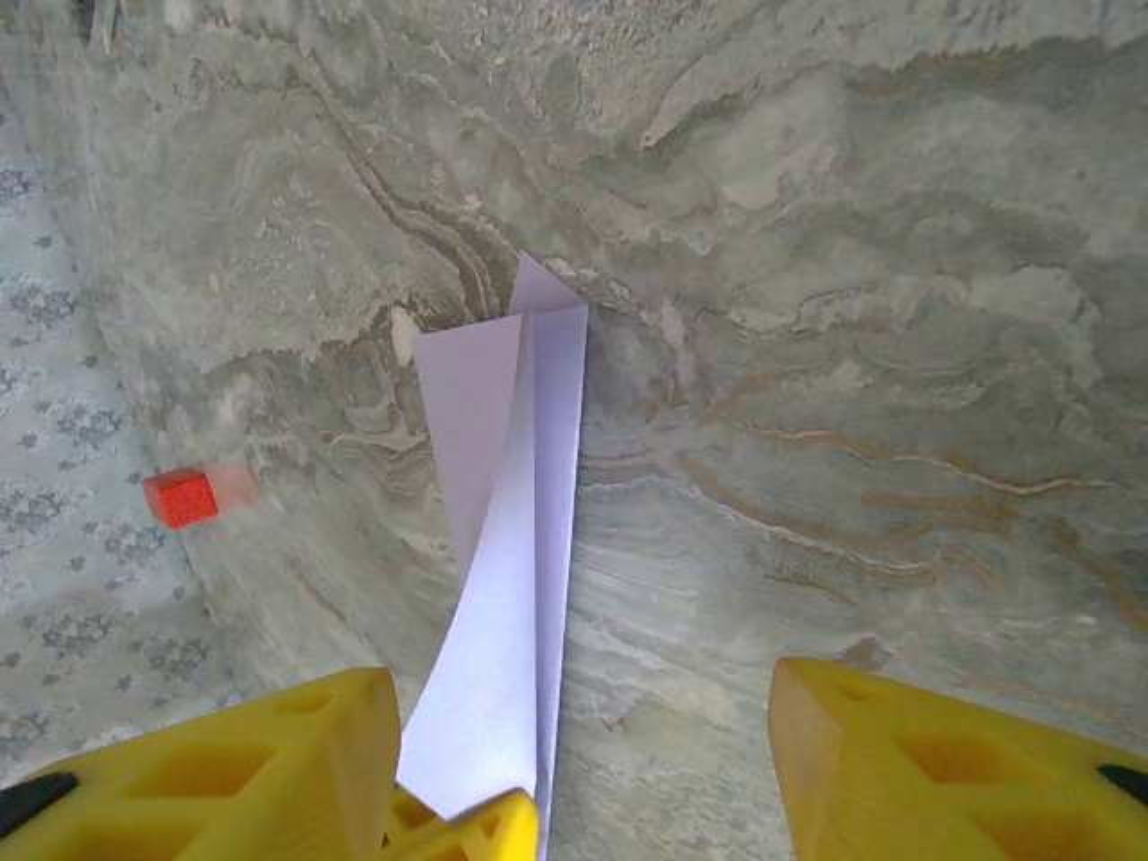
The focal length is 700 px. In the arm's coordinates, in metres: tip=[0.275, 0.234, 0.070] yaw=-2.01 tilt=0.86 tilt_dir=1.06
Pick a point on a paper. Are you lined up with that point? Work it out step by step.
Paper: pixel (499, 381)
Spot straight below the gripper: (813, 546)
Offset right in the picture ≈ -0.086 m
Offset up in the picture ≈ 0.014 m
Picture right, in the arm's axes = (cos(yaw), sin(yaw)) = (cos(-2.01), sin(-2.01)) = (-0.425, -0.905)
Picture up, in the arm's axes = (-sin(yaw), cos(yaw)) = (0.905, -0.425)
Move = offset right × picture right + offset up × picture up = -0.086 × (-0.425, -0.905) + 0.014 × (0.905, -0.425) = (0.049, 0.072) m
Goal = tip + move = (0.275, 0.234) + (0.049, 0.072) = (0.324, 0.306) m
Length of the move = √(0.049² + 0.072²) = 0.087 m
Lined up (within 0.02 m)? 0.087 ≥ 0.02, so no
